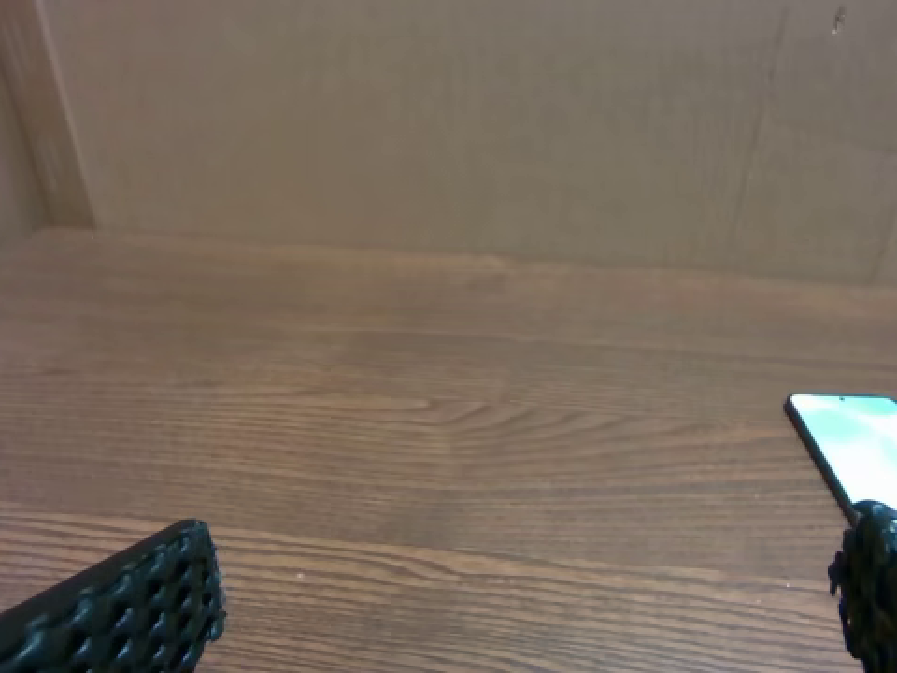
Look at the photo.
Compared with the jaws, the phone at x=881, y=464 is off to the right.
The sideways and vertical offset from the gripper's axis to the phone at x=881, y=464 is 0.22 m right and 0.15 m down.
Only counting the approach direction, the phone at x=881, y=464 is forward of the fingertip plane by 0.22 m.
